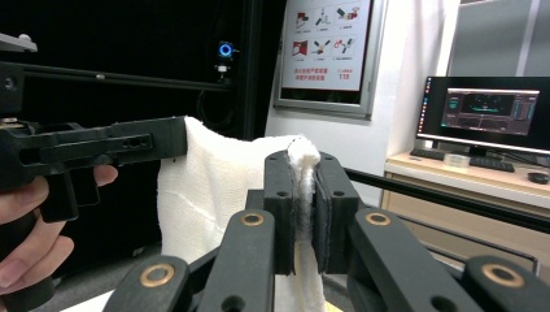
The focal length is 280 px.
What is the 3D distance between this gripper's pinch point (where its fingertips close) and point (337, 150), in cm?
143.9

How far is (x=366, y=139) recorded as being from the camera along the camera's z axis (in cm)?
140.4

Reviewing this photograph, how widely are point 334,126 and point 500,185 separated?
0.752 metres

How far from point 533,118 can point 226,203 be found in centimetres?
167.6

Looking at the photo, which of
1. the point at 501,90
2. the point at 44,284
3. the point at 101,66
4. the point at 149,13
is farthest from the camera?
the point at 501,90

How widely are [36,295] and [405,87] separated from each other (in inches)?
58.72

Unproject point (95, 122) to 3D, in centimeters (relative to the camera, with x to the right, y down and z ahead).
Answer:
(-74.7, -13.7, 116.8)

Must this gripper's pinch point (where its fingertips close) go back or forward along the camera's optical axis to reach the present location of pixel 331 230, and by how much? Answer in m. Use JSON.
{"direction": "back", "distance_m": 0.035}

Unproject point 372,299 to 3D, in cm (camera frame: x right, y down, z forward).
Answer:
(2.2, 3.2, 6.3)

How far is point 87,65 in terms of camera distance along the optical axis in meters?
1.087

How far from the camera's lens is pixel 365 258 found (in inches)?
2.46

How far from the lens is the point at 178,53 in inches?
53.22

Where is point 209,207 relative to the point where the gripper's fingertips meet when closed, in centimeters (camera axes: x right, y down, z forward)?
(-4.9, 2.5, 6.0)

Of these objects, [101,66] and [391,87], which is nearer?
[101,66]

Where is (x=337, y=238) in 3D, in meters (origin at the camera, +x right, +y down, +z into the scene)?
(0.017, 0.023, 0.077)

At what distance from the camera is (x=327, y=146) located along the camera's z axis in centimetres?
155.3

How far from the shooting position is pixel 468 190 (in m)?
1.144

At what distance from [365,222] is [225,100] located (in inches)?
63.27

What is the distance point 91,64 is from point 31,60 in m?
0.179

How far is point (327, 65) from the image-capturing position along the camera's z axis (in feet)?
4.920

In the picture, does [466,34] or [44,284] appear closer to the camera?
[44,284]

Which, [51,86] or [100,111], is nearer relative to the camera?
[51,86]

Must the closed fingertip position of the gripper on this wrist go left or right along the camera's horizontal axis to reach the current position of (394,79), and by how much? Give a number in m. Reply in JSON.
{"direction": "right", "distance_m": 0.545}

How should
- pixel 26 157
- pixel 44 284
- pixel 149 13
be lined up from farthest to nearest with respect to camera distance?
pixel 149 13 → pixel 44 284 → pixel 26 157

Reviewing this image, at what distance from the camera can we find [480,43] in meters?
1.577

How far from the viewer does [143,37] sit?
3.991ft

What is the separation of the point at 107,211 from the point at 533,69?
2286mm
